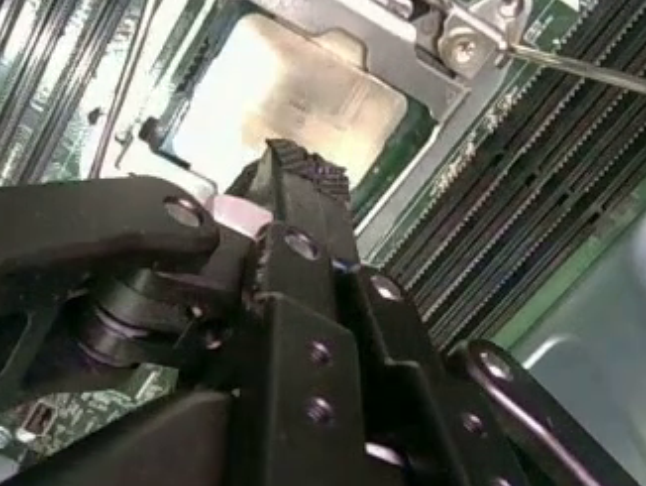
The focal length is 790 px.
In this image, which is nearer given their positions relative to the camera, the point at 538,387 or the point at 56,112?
the point at 538,387

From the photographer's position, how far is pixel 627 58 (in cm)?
18.2

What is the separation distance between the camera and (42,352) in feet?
0.33

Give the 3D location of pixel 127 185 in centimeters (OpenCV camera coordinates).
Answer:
(-2.8, -0.8, 10.9)

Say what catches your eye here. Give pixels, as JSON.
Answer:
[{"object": "thin wire locking lever", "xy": [643, 86]}]

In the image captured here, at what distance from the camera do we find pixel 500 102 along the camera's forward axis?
187 millimetres

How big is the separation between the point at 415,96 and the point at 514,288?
0.07m

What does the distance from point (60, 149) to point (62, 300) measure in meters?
0.10

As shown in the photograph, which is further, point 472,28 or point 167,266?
point 472,28

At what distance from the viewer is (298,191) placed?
146 millimetres

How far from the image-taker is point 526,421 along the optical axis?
0.11 m

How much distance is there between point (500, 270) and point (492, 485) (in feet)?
0.42

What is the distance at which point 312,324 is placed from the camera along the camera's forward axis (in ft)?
0.32

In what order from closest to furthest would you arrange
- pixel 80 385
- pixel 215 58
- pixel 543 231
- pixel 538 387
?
pixel 80 385, pixel 538 387, pixel 215 58, pixel 543 231

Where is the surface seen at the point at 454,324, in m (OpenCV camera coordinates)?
(0.035, 0.022, 0.218)

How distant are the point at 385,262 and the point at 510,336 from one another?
4.3 centimetres

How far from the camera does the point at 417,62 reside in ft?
0.56

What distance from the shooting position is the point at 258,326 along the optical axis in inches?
3.74
